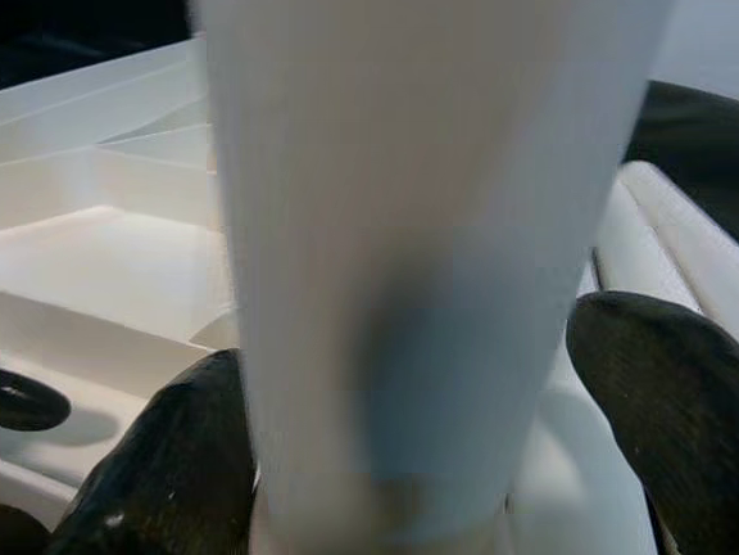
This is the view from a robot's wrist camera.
- Point (53, 204) is it farther from camera than point (411, 537)? Reply YES or NO.
- YES
- Give the depth of point (200, 519) relative to the camera. (in centimeters) Round it.
- 6 cm
- What is the depth value of point (113, 188)? (in centimeters) Round it.
- 28 cm
- Point (82, 411) and point (339, 468): which is further from the camera?
- point (82, 411)
- Say whether point (218, 497) is located less than 4.9 cm from the camera that shot this. Reply YES or NO.
- NO
